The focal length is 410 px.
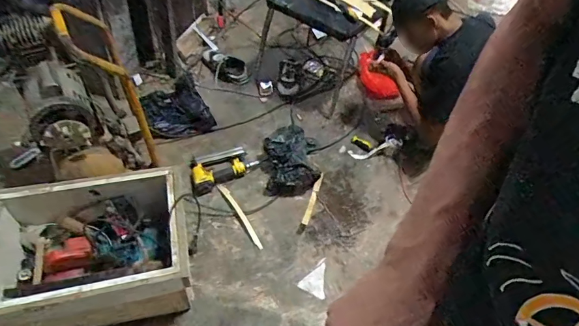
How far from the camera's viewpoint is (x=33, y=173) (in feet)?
5.268

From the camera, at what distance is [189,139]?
68.46 inches

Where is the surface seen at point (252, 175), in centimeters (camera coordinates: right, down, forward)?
(-14.9, 4.8, 163.8)

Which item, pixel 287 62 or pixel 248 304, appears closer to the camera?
pixel 248 304

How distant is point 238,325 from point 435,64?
1.135 m

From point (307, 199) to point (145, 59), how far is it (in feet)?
3.656

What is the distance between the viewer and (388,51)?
5.244 feet

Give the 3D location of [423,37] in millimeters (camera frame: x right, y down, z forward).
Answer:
(526, -492, 1617)

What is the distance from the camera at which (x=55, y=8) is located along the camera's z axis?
1227mm

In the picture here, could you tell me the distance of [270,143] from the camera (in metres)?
1.605

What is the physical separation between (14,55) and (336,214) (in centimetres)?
116.6

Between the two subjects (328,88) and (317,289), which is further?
(328,88)

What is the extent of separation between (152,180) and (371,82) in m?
1.203

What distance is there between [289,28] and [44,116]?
4.895 ft

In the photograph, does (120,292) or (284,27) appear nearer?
(120,292)

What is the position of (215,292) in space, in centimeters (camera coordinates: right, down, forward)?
(-23.4, 40.8, 130.1)

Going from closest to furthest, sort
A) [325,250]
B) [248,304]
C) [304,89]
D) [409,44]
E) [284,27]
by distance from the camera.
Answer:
[248,304], [325,250], [409,44], [304,89], [284,27]

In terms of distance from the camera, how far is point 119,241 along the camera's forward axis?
1.309m

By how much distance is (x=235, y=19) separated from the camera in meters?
2.393

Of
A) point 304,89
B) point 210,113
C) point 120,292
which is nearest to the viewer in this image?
point 120,292

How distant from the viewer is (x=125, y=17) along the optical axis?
5.829 feet

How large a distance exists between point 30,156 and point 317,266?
1.181 metres

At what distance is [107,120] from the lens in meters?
1.342
